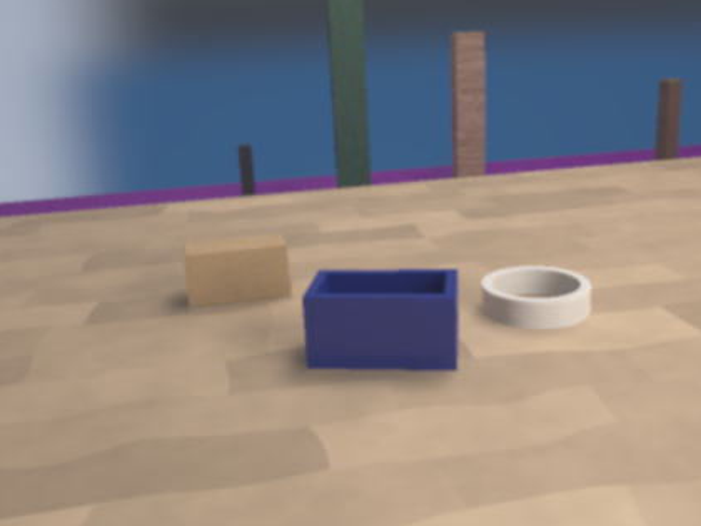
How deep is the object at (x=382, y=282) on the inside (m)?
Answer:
0.048
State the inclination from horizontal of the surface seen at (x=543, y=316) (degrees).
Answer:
90
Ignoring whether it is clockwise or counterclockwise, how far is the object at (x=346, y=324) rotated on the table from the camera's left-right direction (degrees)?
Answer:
9
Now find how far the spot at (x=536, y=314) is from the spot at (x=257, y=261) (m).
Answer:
0.259
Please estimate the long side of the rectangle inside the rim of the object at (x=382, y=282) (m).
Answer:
0.094
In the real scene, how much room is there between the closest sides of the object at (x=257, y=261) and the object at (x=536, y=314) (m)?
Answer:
0.181
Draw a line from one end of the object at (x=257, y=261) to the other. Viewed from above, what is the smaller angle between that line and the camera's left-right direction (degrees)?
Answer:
11
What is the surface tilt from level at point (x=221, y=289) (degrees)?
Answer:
90
